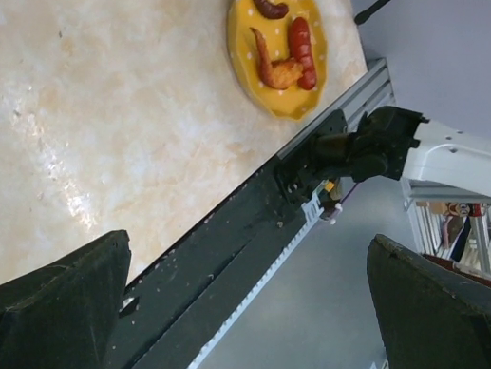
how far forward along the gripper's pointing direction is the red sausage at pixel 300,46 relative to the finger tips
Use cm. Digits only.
40.9
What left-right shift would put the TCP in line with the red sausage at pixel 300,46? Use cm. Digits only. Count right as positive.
7.3
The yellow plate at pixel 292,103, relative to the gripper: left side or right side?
right
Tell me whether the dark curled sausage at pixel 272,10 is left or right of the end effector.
right
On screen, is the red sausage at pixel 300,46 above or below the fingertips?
above
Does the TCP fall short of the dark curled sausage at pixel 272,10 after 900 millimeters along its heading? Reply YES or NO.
NO
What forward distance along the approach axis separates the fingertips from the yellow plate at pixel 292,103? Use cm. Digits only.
36.7
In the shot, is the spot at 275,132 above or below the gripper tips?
above
